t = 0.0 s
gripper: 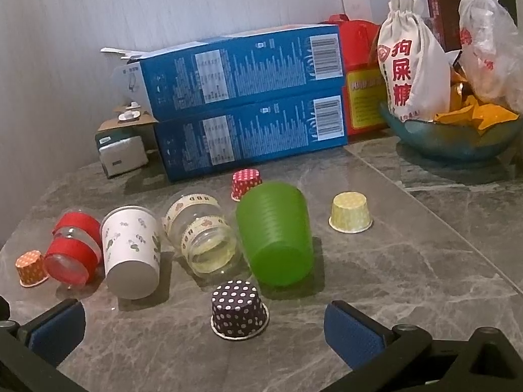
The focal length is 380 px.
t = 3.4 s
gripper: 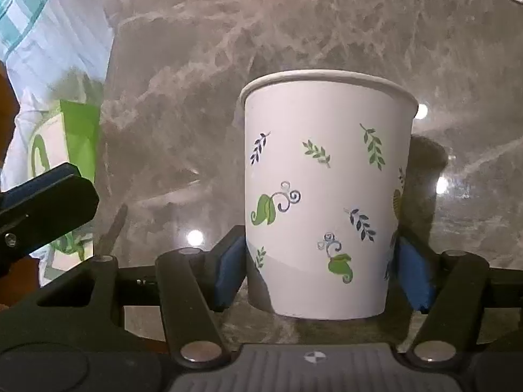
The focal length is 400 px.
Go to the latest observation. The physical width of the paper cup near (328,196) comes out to 5.1 centimeters.
